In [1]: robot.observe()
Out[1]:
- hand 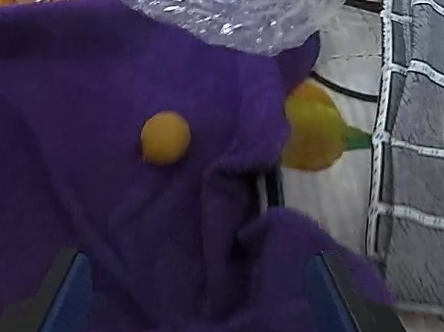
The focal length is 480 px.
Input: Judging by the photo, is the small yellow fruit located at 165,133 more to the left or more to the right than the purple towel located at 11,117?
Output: Right
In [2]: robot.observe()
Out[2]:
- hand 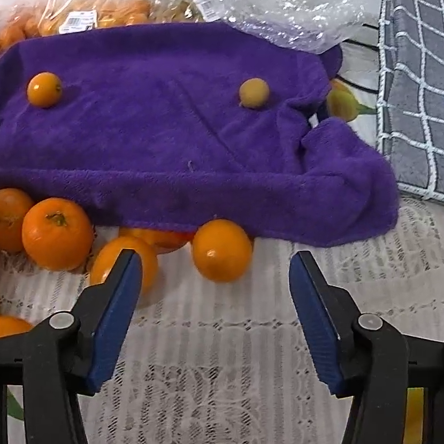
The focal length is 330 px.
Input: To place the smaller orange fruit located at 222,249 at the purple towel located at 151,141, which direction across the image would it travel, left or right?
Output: Left
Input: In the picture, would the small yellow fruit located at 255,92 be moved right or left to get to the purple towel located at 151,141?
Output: Left
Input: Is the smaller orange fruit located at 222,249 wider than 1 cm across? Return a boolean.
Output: True
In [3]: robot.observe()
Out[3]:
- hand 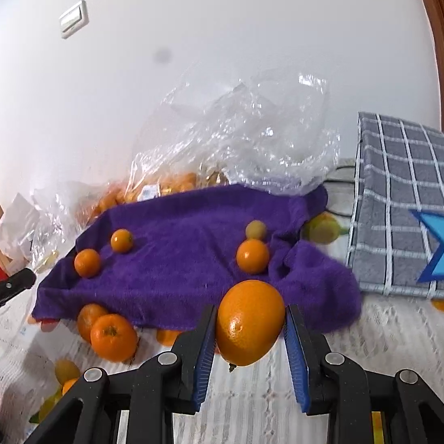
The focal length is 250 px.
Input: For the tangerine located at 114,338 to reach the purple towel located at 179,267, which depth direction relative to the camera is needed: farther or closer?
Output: Farther
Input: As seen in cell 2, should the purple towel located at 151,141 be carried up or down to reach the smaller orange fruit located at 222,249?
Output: Down
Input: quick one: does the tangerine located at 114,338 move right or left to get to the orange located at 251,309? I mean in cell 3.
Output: Right
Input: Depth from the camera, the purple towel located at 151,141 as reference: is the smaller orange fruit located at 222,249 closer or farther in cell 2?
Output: Closer
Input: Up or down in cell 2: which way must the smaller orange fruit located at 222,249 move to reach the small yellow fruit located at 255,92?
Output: Up
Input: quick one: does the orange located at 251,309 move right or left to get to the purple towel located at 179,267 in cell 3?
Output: Left
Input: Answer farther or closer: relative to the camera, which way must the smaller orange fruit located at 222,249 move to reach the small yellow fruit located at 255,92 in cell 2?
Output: Farther
